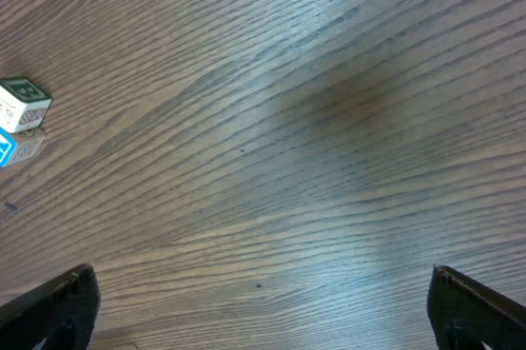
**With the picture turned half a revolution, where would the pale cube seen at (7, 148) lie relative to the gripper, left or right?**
right

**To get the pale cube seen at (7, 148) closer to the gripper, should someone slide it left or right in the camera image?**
right

